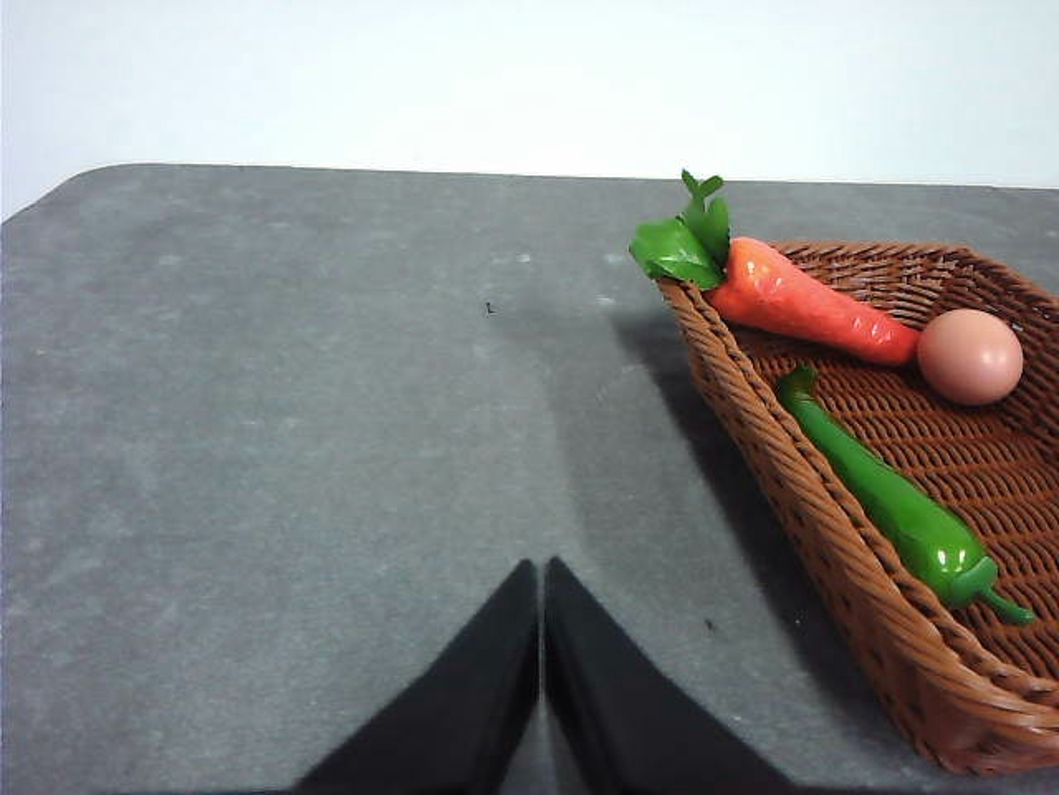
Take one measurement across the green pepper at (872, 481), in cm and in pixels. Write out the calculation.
True size ≈ 13.4 cm
Edge pixels: (778, 385), (1012, 624)
Size in pixels = √((1012 - 778)² + (624 - 385)²) = 334 px
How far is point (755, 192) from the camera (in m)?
0.70
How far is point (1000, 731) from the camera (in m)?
0.17
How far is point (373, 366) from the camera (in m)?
0.40
